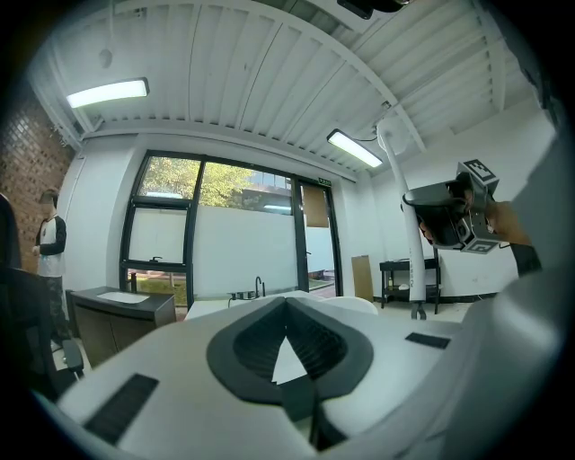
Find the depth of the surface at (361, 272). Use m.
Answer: It's 3.472 metres away.
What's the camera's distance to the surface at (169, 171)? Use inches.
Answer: It's 86.0 inches away.
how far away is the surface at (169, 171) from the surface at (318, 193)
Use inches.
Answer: Around 151.8 inches, point to point.
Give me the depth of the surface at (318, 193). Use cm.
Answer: Depth: 396.2 centimetres.
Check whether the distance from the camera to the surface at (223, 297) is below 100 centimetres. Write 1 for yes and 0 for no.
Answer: 0
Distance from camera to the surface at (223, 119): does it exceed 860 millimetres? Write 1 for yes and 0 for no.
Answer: 1
